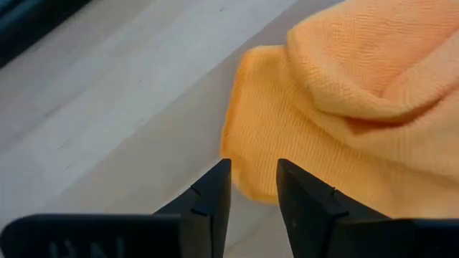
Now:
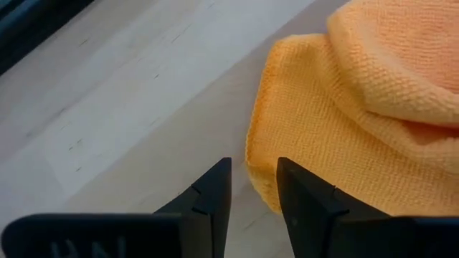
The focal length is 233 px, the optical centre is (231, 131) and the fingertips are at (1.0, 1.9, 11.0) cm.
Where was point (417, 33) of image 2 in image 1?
[355, 47]
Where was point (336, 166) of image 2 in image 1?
[297, 154]
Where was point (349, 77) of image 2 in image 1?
[302, 82]
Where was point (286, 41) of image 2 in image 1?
[254, 50]
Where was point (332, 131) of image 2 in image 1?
[292, 127]
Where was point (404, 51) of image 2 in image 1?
[345, 61]
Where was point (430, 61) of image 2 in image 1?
[365, 70]
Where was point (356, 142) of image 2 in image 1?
[310, 136]
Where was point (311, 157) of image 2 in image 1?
[277, 149]
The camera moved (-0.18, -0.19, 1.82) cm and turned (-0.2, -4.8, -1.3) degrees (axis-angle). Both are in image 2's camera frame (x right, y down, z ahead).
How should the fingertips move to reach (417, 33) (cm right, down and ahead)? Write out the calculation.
Same point in image 1: (355, 47)
Lens distortion: small
Without the rotation = (355, 47) rotated by (0.2, 4.8, 1.3) degrees = (383, 45)
Disparity in x = 383 - 417 = -34 px
Pixels from centre = 383 - 231 = 152 px
Depth = (focal length * move right - pixels from centre * move ahead) / disparity = (233 * (-0.18) - 152 * 1.82) / (-34) = (-41.94 - 276.64) / (-34) = -318.58 / (-34) = 9.4 cm
Right of the camera = (x - centre x) * depth / focal length = (417 - 231) * 9.4 / 233 = 7.5 cm
Down from the camera = (y - centre y) * depth / focal length = (33 - 131) * 9.4 / 233 = -4.0 cm
Offset = (right, down, depth) - fingertips = (7.5, -4.0, 9.4) - (1.0, 1.9, 11.0) = (6.5, -5.9, -1.6) cm
Would the fingertips close on that exact spot? no
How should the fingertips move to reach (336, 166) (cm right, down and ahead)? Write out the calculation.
Same point in image 1: (297, 154)
Lens distortion: small
Without the rotation = (297, 154) rotated by (0.2, 4.8, 1.3) degrees = (318, 156)
Disparity in x = 318 - 336 = -18 px
Pixels from centre = 318 - 231 = 87 px
Depth = (focal length * move right - pixels from centre * move ahead) / disparity = (233 * (-0.18) - 87 * 1.82) / (-18) = (-41.94 - 158.34) / (-18) = -200.28 / (-18) = 11.1 cm
Right of the camera = (x - centre x) * depth / focal length = (336 - 231) * 11.1 / 233 = 5.0 cm
Down from the camera = (y - centre y) * depth / focal length = (166 - 131) * 11.1 / 233 = 1.7 cm
Offset = (right, down, depth) - fingertips = (5.0, 1.7, 11.1) - (1.0, 1.9, 11.0) = (4.0, -0.2, 0.1) cm
Would the fingertips close on that exact spot? maybe
